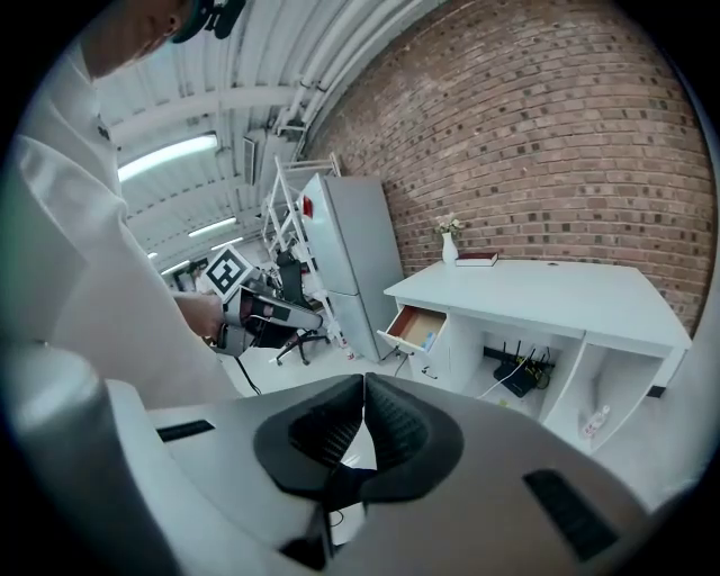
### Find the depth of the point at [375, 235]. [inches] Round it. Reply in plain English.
In camera coordinates, the point at [375, 235] has a depth of 54 inches.

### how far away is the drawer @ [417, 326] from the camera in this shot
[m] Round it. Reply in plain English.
Relative to the camera, the drawer @ [417, 326] sits at a depth of 0.98 metres.

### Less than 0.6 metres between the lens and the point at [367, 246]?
No

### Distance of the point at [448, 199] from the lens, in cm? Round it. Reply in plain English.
From where the picture was taken, the point at [448, 199] is about 105 centimetres away.

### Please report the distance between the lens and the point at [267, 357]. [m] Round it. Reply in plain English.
From the lens, the point at [267, 357] is about 2.19 metres away.

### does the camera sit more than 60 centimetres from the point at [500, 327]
Yes

